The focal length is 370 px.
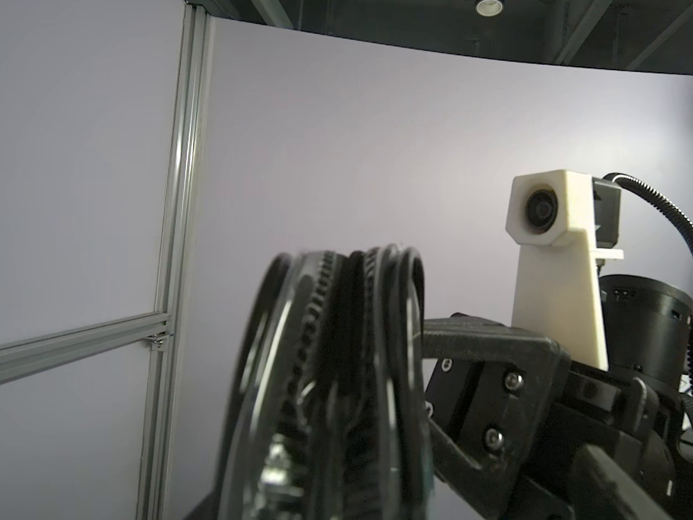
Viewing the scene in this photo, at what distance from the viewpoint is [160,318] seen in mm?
741

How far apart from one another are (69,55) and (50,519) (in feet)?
1.94

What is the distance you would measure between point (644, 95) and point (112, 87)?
882 millimetres

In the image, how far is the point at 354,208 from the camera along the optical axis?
2.304 feet

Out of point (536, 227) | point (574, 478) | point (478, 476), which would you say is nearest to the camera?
point (574, 478)

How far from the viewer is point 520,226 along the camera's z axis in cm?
13.7

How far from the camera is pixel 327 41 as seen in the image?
71.2 cm

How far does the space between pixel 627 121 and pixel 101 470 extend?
1.04 meters

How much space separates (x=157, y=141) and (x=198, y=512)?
769mm

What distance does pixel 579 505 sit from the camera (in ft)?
0.24

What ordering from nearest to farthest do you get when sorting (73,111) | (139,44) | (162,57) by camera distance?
(73,111) → (139,44) → (162,57)

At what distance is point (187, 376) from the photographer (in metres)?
0.77

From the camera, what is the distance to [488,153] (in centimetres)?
64.4

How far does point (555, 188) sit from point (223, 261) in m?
0.70

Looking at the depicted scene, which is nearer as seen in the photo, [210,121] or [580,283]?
[580,283]

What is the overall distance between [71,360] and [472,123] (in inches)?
28.04

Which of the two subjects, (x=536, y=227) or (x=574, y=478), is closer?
(x=574, y=478)

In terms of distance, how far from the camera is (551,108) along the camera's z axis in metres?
0.62

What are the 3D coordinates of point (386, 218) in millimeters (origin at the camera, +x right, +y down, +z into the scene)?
(79, -72, 689)

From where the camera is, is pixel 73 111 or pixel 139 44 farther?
pixel 139 44

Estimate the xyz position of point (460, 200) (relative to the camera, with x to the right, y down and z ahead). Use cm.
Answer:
(21.1, -10.2, 65.9)

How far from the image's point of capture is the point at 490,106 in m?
0.65

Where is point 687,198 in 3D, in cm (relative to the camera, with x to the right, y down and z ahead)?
(61.1, -10.4, 56.8)
